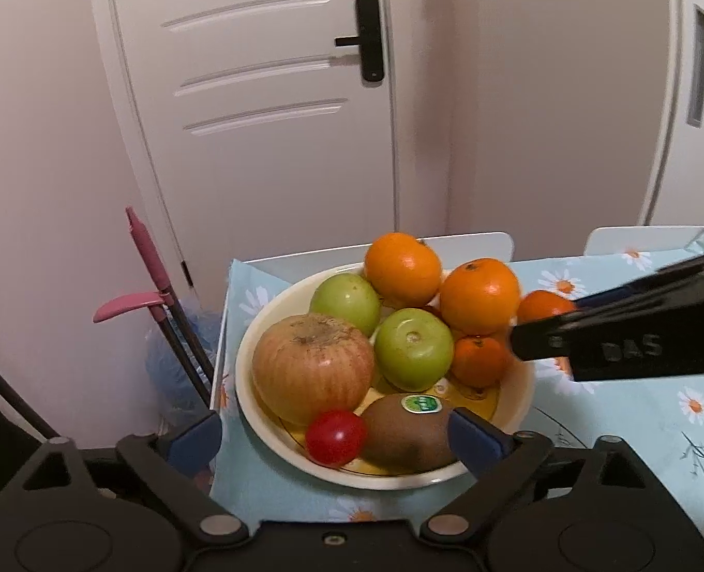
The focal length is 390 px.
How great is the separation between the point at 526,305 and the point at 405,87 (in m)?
1.059

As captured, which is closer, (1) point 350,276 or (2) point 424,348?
(2) point 424,348

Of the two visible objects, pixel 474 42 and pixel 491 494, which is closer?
pixel 491 494

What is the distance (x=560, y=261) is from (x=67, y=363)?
2.832 feet

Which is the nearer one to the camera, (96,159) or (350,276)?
(350,276)

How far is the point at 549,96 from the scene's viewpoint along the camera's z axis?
0.615 meters

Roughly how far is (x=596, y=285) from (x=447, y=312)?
21.3 cm

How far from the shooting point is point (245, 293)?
30.2cm

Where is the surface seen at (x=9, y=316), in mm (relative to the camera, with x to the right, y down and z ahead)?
(-586, 32, 467)

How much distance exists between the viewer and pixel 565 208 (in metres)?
0.658

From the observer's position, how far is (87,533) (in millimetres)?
44

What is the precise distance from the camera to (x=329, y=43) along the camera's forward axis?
3.083ft

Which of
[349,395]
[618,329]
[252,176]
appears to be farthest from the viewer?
[252,176]

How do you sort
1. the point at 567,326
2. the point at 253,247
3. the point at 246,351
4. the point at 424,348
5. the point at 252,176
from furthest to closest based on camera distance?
the point at 253,247
the point at 252,176
the point at 246,351
the point at 424,348
the point at 567,326

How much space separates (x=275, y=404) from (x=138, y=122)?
111.6 cm

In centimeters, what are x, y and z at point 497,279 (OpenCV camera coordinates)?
(9.7, -0.6, 24.4)

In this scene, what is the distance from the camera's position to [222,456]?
19.4 cm

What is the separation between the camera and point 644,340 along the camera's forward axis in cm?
8.3

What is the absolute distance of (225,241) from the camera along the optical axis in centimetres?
126.1

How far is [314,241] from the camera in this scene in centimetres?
132.1

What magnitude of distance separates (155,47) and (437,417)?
116.9 cm

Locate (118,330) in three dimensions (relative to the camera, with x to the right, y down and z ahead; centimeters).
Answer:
(-60.4, 10.4, 86.7)

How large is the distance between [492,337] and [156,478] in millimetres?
231
